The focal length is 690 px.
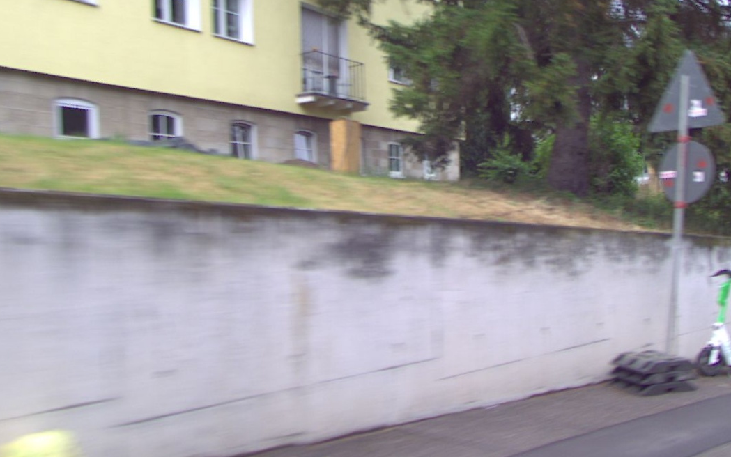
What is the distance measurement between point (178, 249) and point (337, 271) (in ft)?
3.84

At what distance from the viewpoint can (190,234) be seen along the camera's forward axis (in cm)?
403

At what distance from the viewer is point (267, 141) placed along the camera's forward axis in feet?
53.4

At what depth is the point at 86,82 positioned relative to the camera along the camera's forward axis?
12703mm

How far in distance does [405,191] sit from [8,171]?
14.7ft

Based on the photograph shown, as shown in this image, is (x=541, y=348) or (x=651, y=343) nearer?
(x=541, y=348)

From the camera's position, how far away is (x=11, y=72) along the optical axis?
1165cm

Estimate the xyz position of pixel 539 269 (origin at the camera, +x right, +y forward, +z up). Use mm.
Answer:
(1552, 6135, -353)

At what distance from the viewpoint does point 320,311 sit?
464 cm

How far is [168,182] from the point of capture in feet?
19.0

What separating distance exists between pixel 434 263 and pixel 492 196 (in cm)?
449

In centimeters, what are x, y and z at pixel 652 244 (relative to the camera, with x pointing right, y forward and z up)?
(308, 736, -17)

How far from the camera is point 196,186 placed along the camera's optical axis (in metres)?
5.97

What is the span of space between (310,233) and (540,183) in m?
8.91

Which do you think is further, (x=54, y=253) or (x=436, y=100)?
(x=436, y=100)

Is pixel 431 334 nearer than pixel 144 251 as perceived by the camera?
No

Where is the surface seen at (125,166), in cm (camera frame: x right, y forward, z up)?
(-206, 600, 51)

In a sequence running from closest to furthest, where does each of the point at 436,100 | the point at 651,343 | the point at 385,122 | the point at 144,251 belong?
the point at 144,251
the point at 651,343
the point at 436,100
the point at 385,122

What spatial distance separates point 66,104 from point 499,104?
9034 millimetres

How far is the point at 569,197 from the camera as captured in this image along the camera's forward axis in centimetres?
1159

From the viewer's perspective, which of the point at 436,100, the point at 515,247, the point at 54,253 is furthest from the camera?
the point at 436,100

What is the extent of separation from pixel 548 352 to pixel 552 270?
71 cm

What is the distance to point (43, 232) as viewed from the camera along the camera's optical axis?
3.54 meters
